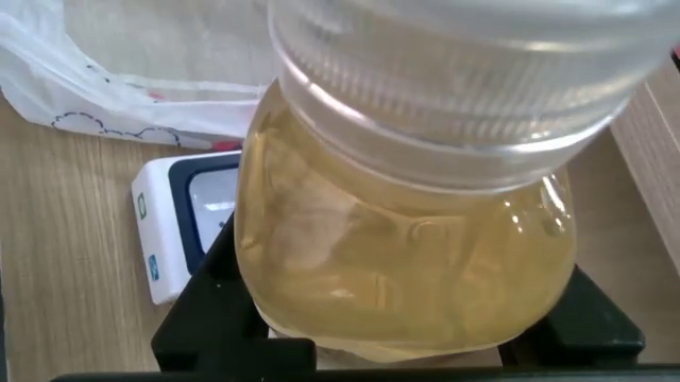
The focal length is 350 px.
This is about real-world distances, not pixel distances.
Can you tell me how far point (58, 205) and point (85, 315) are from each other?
8.0 centimetres

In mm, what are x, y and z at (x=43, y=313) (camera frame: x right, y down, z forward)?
(-190, 79, 221)

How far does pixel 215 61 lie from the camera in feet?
1.15

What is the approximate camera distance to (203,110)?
0.857 feet

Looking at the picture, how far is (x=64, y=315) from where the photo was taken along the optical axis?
226mm

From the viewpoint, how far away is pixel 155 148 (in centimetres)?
28.8

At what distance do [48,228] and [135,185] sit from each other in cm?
6.1

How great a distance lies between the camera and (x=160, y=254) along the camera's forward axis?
22.7 cm

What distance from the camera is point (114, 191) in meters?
0.26

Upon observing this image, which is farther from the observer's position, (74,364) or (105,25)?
(105,25)

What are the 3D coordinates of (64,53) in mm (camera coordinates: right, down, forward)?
(-176, -88, 221)

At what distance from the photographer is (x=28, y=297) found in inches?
8.65

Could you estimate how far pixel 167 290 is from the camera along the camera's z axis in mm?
224

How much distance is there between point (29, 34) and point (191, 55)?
142 mm

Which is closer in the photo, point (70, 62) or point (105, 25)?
point (70, 62)

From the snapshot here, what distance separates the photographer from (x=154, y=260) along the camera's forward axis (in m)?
0.24

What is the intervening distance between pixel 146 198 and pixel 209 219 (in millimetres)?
46

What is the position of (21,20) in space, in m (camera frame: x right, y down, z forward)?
(-0.195, -0.105, 0.212)

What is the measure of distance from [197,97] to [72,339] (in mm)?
214

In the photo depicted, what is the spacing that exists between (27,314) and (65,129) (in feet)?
0.43
